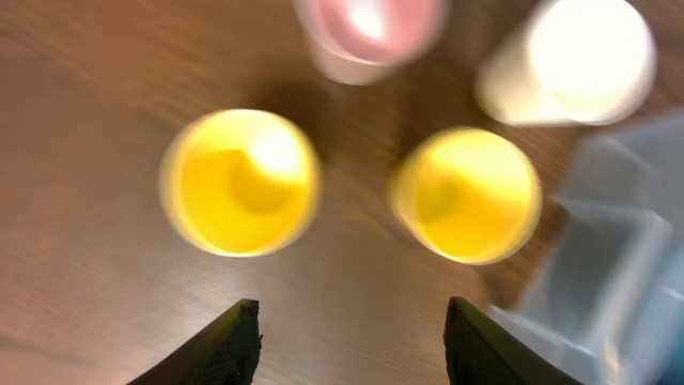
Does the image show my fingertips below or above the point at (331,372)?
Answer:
Above
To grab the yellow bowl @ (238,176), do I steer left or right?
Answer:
Left
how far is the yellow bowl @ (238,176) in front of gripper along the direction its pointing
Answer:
Approx. 0.169 m
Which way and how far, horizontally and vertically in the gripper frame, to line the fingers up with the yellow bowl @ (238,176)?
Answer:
0.079 m left, then 0.032 m down
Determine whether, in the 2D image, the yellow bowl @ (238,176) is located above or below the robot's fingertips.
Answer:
Above
